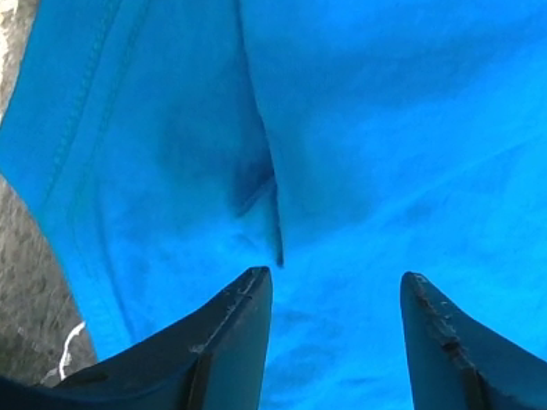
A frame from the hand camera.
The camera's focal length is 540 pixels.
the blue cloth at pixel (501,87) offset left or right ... 5.2 cm right.
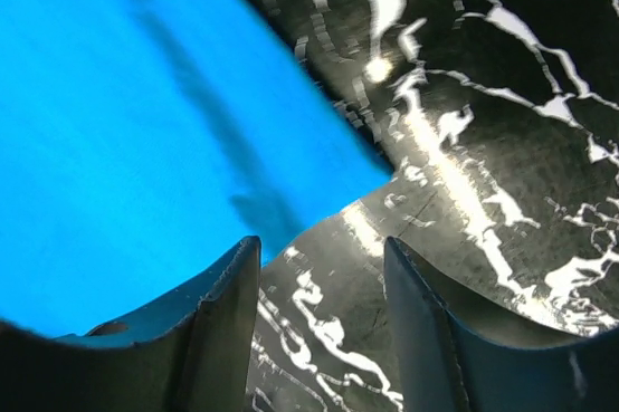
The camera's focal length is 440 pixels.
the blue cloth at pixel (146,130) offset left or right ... 9.1 cm left.
